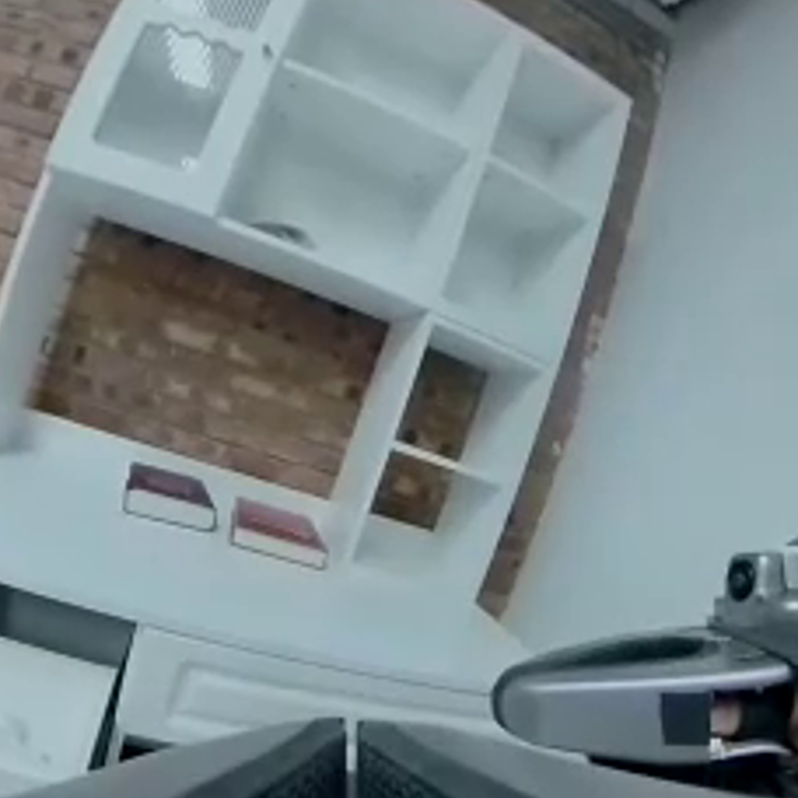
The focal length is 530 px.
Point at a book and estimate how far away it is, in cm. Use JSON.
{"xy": [155, 495], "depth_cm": 87.4}
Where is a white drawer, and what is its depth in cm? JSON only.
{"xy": [180, 691], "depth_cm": 57.5}
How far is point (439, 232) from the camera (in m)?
0.986
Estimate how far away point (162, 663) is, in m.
0.565
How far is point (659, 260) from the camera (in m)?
1.255
